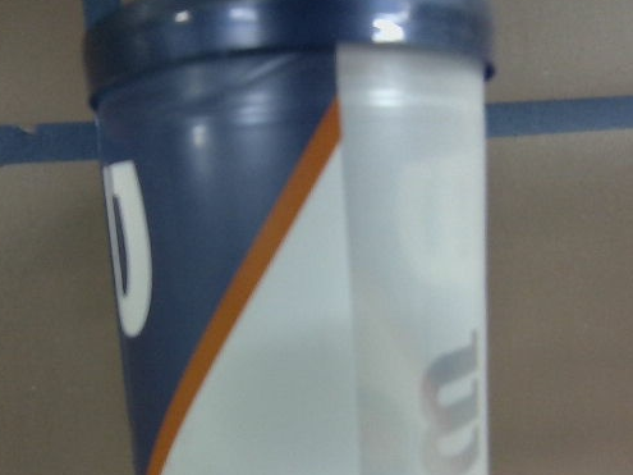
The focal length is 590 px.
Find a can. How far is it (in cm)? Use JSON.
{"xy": [281, 375], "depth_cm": 9.0}
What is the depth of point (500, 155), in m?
0.172
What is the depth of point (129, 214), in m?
0.096
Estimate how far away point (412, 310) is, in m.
0.093
